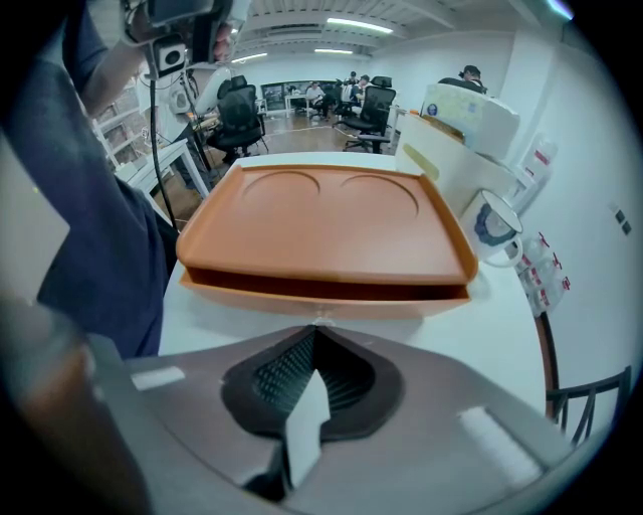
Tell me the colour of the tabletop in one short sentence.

The tabletop is white.

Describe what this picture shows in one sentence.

A wide-angle view from a gripper shows an orange lidded box on a white table beside a mug, with a person standing at the left and an office with chairs and people in the background.

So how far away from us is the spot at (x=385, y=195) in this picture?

about 0.143 metres

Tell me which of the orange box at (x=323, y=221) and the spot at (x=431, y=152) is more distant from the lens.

the spot at (x=431, y=152)

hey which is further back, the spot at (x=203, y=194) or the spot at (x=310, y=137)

the spot at (x=310, y=137)

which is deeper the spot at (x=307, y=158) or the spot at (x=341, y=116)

the spot at (x=341, y=116)

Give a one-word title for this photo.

Box

